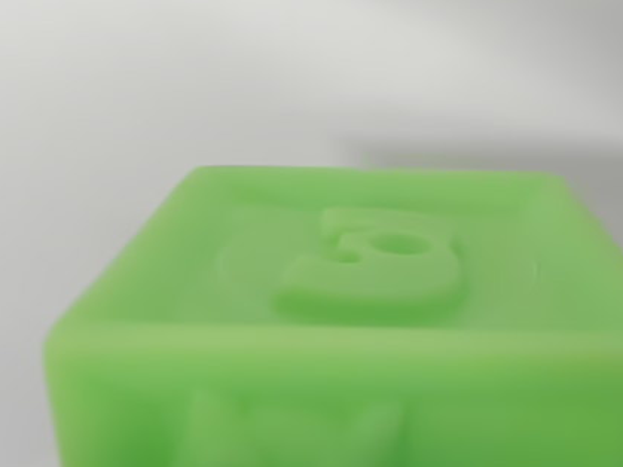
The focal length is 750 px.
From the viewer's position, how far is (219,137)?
146 mm

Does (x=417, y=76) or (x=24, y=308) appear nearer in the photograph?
(x=417, y=76)

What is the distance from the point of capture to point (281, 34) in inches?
5.47

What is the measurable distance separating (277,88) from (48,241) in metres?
0.056

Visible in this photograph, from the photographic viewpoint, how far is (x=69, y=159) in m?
0.151

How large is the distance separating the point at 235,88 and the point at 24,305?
63 millimetres

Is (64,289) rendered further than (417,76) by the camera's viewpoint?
Yes

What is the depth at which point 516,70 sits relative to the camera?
0.449 feet

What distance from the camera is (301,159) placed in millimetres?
146

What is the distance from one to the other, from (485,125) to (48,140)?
0.084 meters

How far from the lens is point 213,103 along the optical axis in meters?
0.144

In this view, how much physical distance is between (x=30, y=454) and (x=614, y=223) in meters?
0.133

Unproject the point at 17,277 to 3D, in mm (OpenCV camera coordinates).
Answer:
(-59, 9, 160)

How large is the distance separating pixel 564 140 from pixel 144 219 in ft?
0.273

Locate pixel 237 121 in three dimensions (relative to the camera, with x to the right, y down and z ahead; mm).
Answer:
(-14, -21, 145)

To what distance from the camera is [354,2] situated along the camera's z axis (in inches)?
5.34

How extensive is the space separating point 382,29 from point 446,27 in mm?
12

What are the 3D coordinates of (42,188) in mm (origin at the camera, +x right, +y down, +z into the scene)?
(-52, -9, 153)

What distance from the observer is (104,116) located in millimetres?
147

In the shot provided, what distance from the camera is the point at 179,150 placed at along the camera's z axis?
148 mm

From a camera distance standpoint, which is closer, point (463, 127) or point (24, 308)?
point (463, 127)
